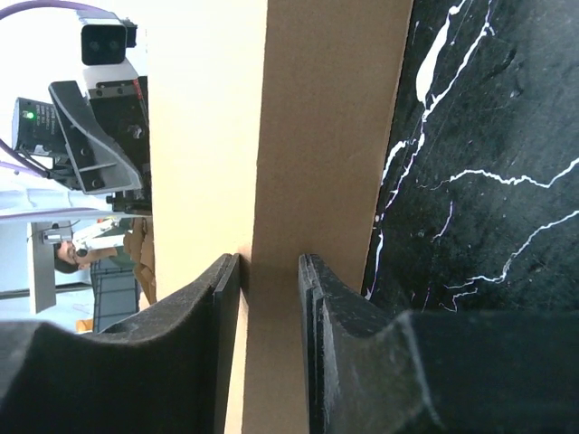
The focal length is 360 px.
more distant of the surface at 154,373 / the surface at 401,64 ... the surface at 401,64
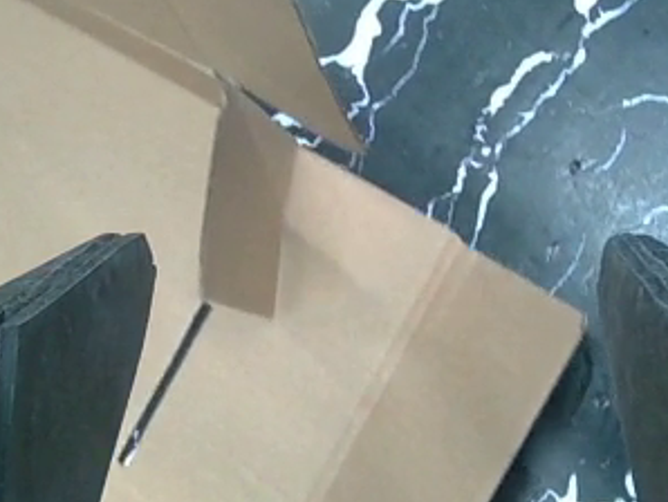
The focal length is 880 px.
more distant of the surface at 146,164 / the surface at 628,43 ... the surface at 146,164
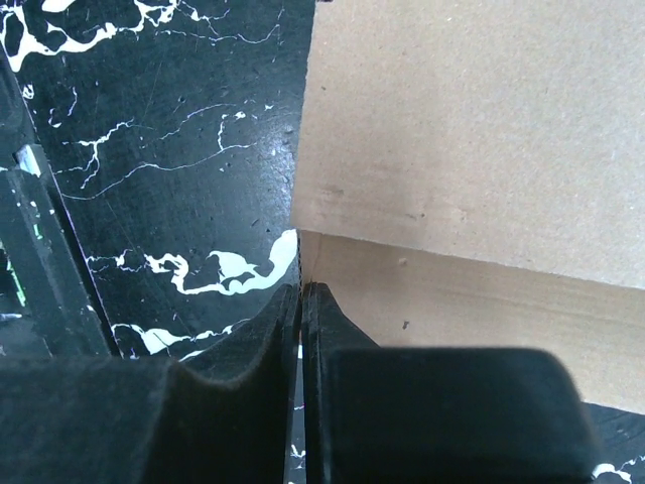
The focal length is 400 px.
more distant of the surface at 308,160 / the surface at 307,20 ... the surface at 307,20
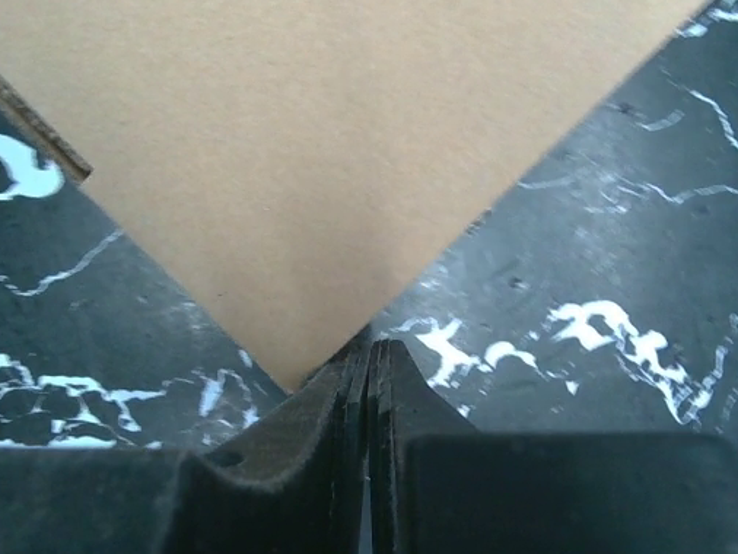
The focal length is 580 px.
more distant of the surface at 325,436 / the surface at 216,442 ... the surface at 216,442
